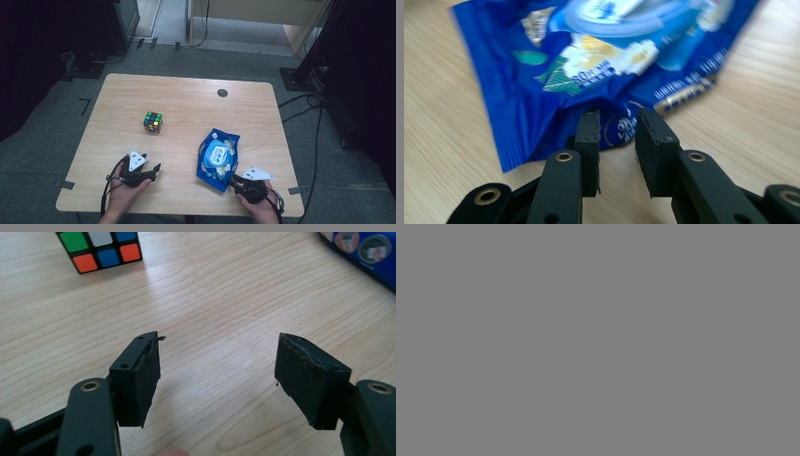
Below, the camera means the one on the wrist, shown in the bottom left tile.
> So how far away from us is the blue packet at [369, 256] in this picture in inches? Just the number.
6.4
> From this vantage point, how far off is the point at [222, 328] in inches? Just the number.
5.5
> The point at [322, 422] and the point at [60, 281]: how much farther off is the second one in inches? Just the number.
3.7
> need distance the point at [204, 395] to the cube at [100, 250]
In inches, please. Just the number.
5.5
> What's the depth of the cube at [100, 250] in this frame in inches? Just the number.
6.3
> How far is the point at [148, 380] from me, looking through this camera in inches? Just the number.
3.2
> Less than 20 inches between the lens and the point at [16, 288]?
Yes.
